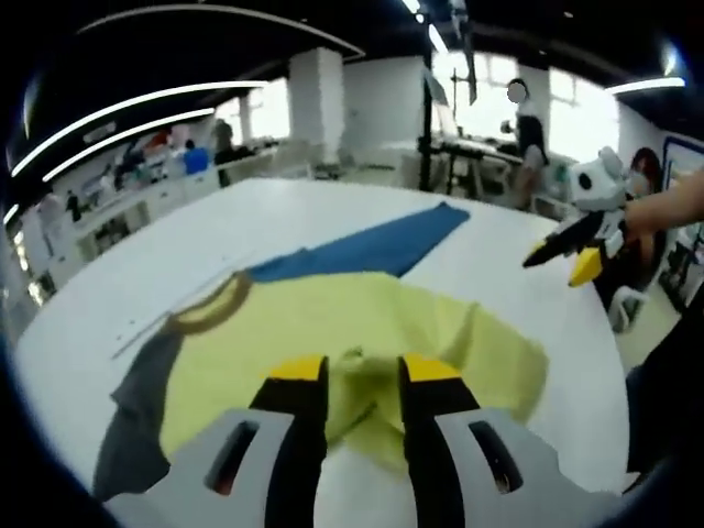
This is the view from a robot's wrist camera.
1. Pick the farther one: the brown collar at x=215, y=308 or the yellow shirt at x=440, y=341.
the brown collar
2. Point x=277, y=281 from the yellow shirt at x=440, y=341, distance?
20.7 cm
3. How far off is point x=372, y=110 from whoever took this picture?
388.2 cm
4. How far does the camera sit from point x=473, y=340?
16.8 cm
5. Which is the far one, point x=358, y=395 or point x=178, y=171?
point x=178, y=171
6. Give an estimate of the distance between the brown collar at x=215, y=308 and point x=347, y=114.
486.6 cm
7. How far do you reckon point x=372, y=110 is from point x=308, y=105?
126.1 cm
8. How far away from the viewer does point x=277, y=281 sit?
28.3 cm
